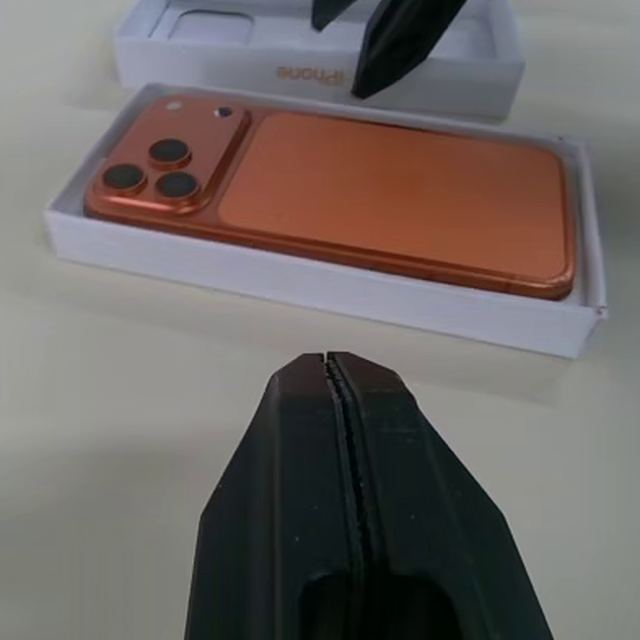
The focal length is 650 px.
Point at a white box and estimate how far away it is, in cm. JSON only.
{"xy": [528, 323], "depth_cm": 18.8}
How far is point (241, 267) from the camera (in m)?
0.200
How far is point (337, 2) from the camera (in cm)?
27.0
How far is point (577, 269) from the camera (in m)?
0.187
